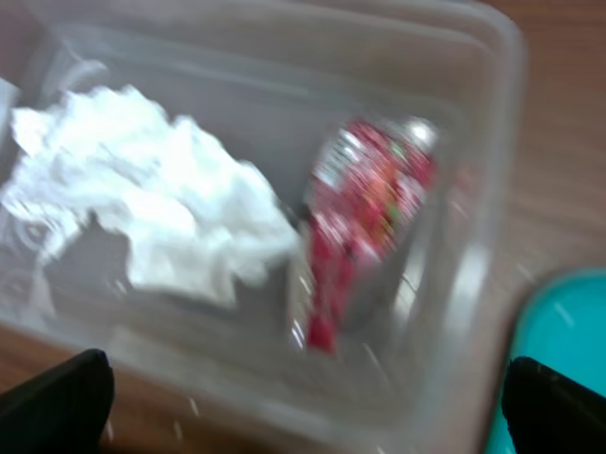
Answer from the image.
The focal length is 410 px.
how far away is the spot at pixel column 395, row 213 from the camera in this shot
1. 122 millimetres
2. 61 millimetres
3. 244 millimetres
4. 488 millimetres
3

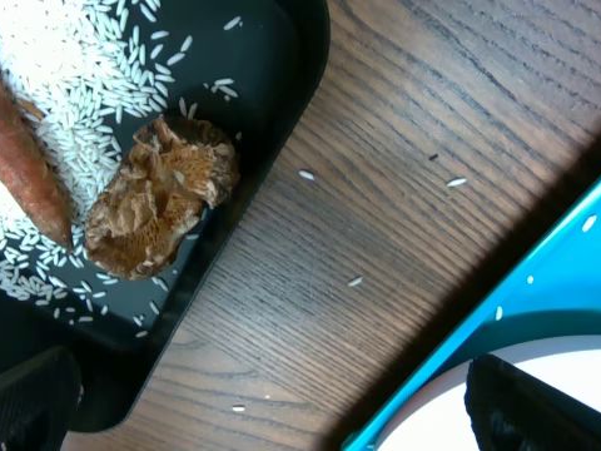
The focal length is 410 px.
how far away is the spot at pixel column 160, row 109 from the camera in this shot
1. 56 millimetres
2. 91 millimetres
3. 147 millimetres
3

